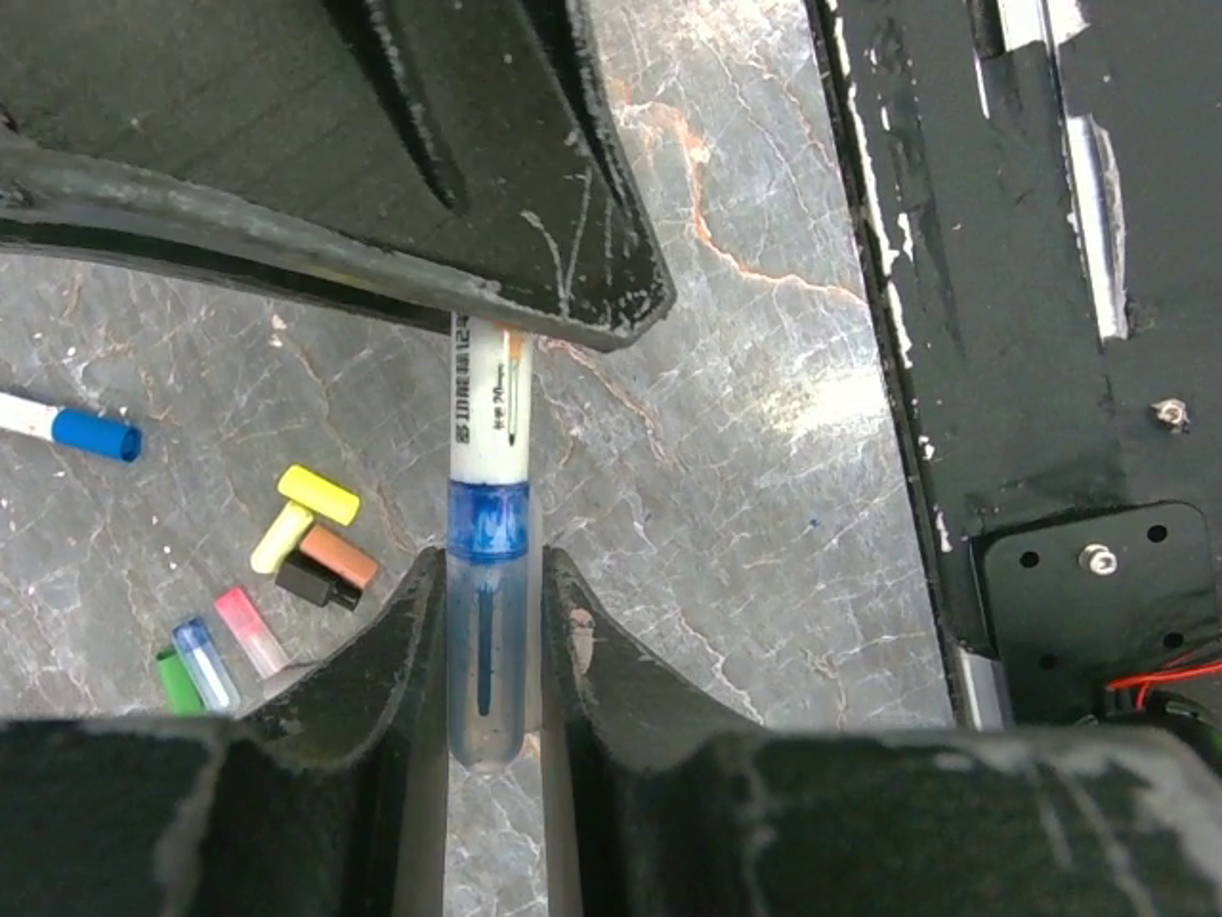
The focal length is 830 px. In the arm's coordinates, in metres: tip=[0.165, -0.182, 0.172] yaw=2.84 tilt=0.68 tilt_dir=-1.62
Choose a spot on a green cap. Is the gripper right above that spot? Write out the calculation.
Green cap: at (170, 669)
Spot straight below the gripper: (586, 412)
Offset right in the picture ≈ -0.175 m
Offset up in the picture ≈ -0.114 m
Picture right, in the arm's axes = (cos(yaw), sin(yaw)) = (cos(2.84), sin(2.84)) = (-0.955, 0.297)
Picture up, in the arm's axes = (-sin(yaw), cos(yaw)) = (-0.297, -0.955)
Move = offset right * picture right + offset up * picture up = -0.175 * (-0.955, 0.297) + (-0.114) * (-0.297, -0.955) = (0.201, 0.057) m
Goal = tip + move = (0.165, -0.182) + (0.201, 0.057) = (0.366, -0.125) m
Distance to move = sqrt(0.201^2 + 0.057^2) = 0.209 m
Lined up (within 0.02 m)? 0.209 >= 0.02, so no
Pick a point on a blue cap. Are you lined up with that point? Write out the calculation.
Blue cap: at (81, 430)
Spot straight below the gripper: (586, 412)
Offset right in the picture ≈ -0.200 m
Offset up in the picture ≈ -0.010 m
Picture right, in the arm's axes = (cos(yaw), sin(yaw)) = (cos(2.84), sin(2.84)) = (-0.955, 0.297)
Picture up, in the arm's axes = (-sin(yaw), cos(yaw)) = (-0.297, -0.955)
Move = offset right * picture right + offset up * picture up = -0.200 * (-0.955, 0.297) + (-0.010) * (-0.297, -0.955) = (0.194, -0.050) m
Goal = tip + move = (0.165, -0.182) + (0.194, -0.050) = (0.359, -0.232) m
Distance to move = sqrt(0.194^2 + (-0.050)^2) = 0.200 m
Lined up (within 0.02 m)? 0.200 >= 0.02, so no
